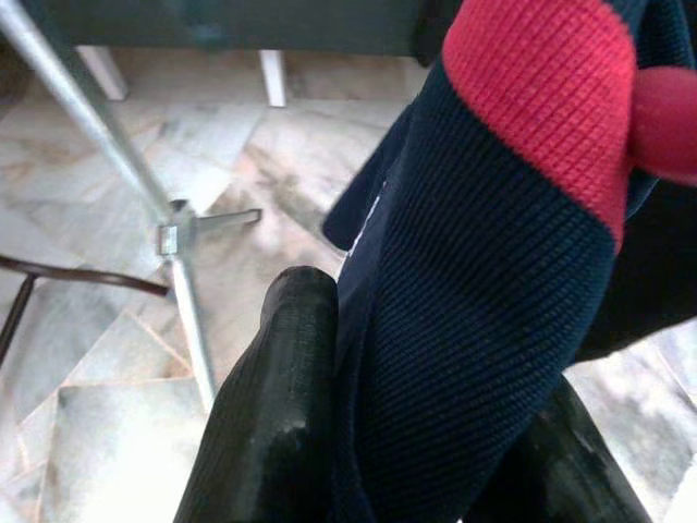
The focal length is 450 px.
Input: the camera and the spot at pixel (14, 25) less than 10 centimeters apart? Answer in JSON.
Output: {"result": false}
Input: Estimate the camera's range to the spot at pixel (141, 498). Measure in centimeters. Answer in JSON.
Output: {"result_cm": 65.2}
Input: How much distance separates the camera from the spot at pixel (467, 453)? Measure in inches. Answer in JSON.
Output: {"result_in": 2.2}
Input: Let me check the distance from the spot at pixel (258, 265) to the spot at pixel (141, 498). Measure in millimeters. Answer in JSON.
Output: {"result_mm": 417}
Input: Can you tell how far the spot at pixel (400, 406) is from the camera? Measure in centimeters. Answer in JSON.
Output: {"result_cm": 5.9}
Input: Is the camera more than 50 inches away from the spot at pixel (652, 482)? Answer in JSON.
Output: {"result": false}
